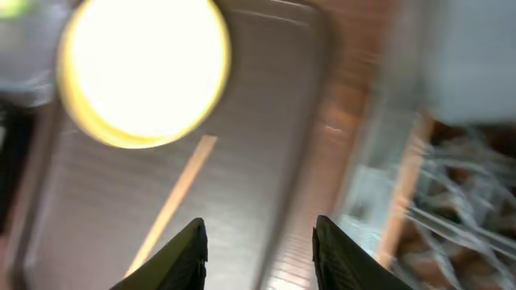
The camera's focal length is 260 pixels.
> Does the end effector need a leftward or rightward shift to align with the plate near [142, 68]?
Left.
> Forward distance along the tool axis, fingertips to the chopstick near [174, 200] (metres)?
About 0.162 metres.
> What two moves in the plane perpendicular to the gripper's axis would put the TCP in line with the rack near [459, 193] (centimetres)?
18.2 centimetres right, 6.6 centimetres down.
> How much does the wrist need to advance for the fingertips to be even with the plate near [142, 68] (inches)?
About 9.0 inches.
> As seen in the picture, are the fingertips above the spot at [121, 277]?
Yes.
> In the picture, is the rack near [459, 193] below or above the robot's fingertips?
Above.
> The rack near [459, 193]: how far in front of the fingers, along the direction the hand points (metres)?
About 0.122 metres.
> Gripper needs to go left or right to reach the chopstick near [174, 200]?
Left.
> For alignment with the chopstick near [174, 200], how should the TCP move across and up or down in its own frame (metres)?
0.090 metres left, 0.105 metres down.
